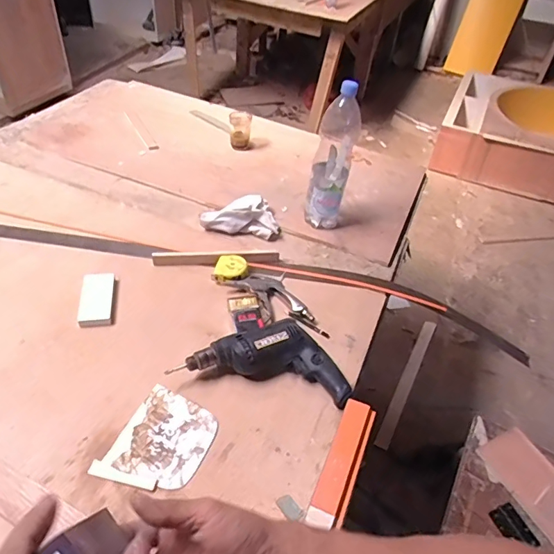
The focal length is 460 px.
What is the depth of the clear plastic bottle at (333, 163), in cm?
103.8
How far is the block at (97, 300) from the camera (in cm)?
88.9
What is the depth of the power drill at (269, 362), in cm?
80.6
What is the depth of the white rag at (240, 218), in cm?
109.4
